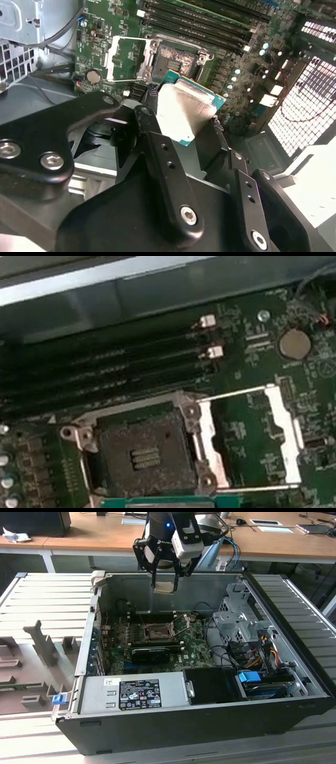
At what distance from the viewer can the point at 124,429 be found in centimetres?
33.2

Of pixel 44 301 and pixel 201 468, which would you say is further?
pixel 201 468

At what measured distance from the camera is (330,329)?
341 millimetres

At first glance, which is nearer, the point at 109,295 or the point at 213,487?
the point at 109,295

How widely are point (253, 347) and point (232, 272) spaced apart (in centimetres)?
7.6

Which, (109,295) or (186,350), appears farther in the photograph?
(186,350)

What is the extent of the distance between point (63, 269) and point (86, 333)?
148 mm

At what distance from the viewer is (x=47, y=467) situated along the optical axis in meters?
0.327

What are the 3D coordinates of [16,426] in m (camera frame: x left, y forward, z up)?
(0.101, 0.332, -0.030)

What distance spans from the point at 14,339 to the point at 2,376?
26 millimetres

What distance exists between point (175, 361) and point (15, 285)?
16.3 cm

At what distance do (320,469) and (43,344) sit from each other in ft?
0.663

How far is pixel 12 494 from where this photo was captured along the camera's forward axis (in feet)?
1.073

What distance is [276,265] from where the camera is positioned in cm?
28.1

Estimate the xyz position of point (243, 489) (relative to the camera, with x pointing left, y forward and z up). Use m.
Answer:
(-0.049, 0.333, -0.071)

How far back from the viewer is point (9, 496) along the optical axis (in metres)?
0.324

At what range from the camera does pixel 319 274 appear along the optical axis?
0.308 meters

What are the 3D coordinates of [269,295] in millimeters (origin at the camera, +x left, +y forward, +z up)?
(-68, 341, 59)

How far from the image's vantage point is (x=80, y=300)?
257 millimetres

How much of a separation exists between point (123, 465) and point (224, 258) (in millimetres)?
157

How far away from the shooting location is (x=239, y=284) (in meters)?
0.308
